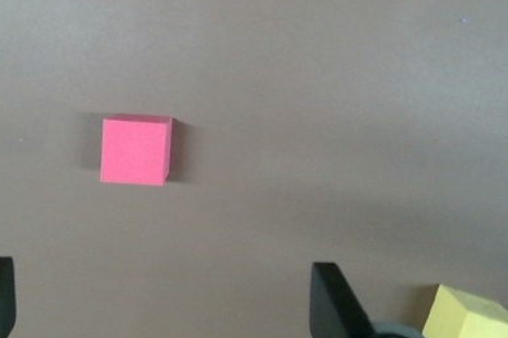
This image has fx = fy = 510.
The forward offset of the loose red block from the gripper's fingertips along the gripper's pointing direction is 31cm.
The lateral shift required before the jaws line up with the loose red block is 5cm to the left.
